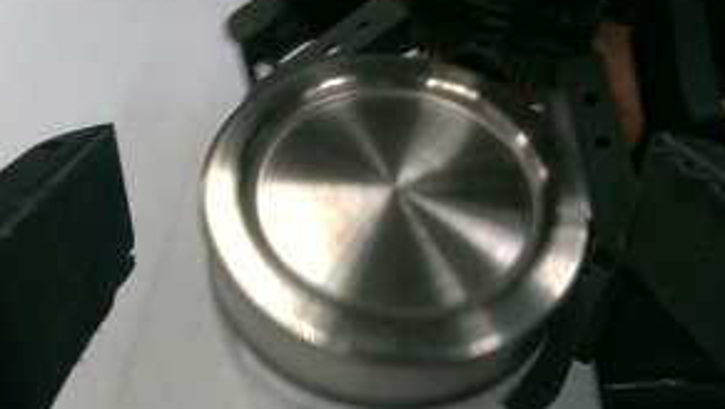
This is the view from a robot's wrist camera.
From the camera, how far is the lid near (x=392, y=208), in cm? 10.2 cm.
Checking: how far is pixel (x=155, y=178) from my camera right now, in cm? 28.6 cm.
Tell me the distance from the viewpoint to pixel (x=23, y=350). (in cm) 6.5 cm.
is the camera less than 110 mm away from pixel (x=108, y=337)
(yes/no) No.
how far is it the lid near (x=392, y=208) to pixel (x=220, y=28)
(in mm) 305 mm.
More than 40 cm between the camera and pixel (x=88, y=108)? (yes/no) No.
